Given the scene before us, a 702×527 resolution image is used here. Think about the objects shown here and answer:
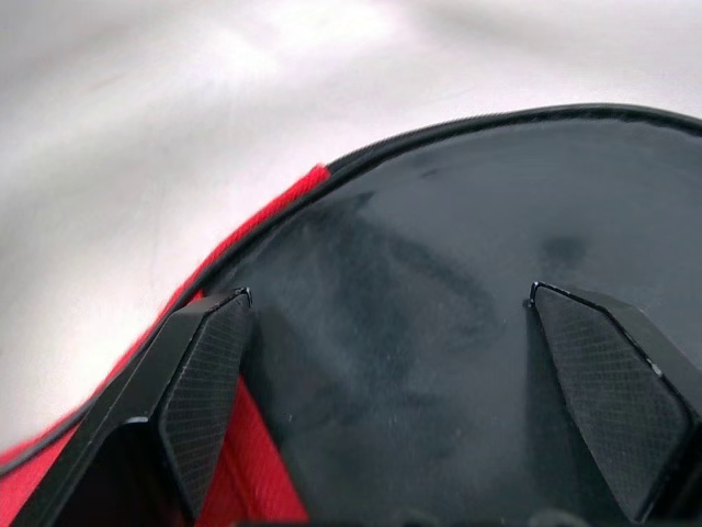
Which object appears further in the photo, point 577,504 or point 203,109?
point 203,109

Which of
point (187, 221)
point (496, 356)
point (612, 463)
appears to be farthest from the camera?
point (187, 221)

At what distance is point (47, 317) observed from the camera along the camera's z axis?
0.12 m

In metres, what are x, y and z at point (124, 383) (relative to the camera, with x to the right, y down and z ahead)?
(-0.032, 0.017, 0.063)

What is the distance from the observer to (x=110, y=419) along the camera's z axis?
5.6 cm

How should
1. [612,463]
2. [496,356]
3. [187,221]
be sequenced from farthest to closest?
[187,221] > [496,356] > [612,463]

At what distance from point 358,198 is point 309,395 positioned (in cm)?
5.4

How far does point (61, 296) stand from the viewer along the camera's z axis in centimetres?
12.6

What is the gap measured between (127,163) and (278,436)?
4.63 inches

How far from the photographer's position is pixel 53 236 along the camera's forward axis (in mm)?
140

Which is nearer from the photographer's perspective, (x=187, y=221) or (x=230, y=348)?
(x=230, y=348)

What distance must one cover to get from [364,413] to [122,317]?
73 mm

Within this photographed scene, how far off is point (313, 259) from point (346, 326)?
0.02 m

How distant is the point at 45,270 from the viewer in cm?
13.2

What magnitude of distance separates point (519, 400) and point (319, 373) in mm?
45

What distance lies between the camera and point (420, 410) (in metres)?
0.10

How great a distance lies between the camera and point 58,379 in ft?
0.36

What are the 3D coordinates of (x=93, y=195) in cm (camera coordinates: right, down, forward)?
(-8.7, -2.3, 15.0)

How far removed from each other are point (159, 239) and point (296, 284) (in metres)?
0.05

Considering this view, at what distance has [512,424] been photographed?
0.304 ft

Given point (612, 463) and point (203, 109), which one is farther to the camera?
point (203, 109)

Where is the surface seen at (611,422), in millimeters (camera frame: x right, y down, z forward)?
(45, 27, 73)

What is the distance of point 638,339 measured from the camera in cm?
6.8
